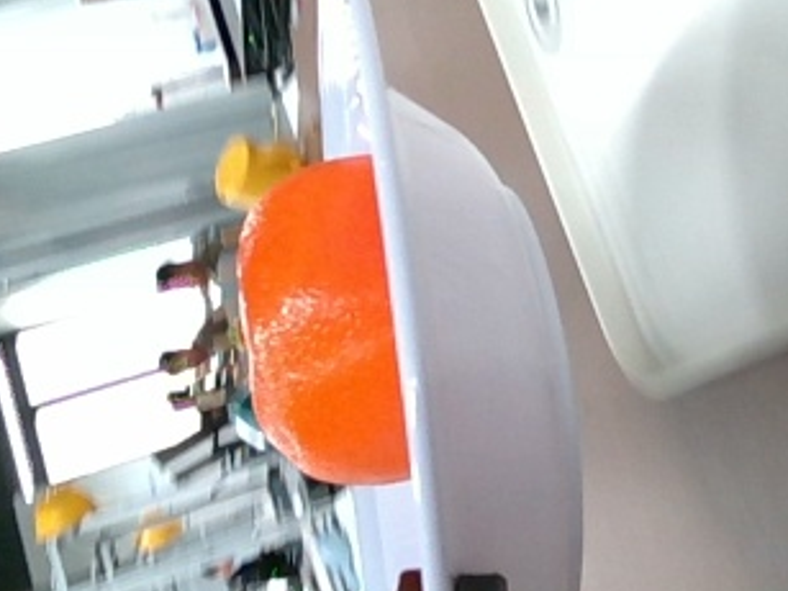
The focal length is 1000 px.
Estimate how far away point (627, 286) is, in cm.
41.5
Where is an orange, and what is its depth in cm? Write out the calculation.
Pixel: (327, 396)
Edges: (301, 171), (336, 482)
Size in pixels = √((336 − 301)² + (482 − 171)²) = 313 px
Real size ≈ 6.6 cm
Distance = focal length × real size ÷ size in pixels = 1000 × 6.6 ÷ 313 = 21.1 cm
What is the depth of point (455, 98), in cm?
60.0
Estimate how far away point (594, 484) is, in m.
0.551
